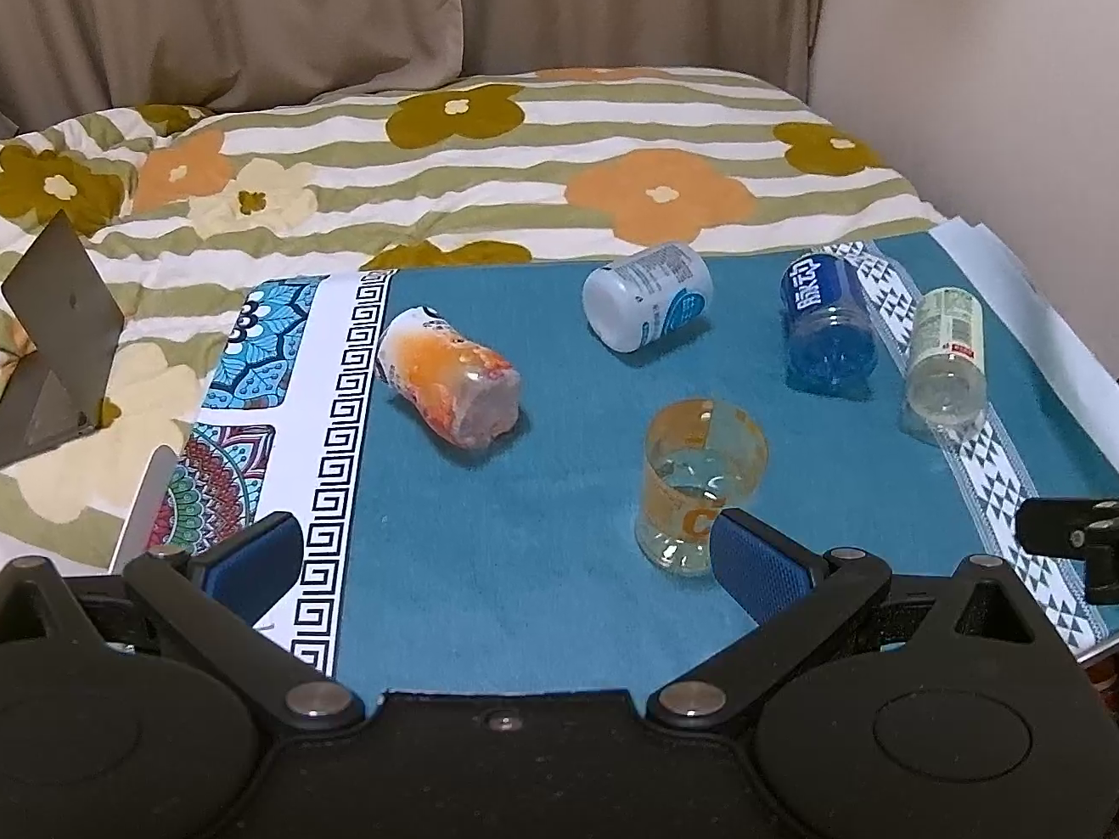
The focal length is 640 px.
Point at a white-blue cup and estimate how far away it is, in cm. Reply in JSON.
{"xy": [649, 295], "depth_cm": 40.8}
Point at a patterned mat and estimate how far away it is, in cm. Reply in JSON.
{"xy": [245, 428], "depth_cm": 41.7}
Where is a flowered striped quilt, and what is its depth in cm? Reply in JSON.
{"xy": [435, 166], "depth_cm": 102.9}
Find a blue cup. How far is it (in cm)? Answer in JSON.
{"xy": [830, 325], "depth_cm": 37.1}
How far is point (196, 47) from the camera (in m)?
1.293
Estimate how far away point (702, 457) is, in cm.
30.1
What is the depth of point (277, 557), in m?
0.126
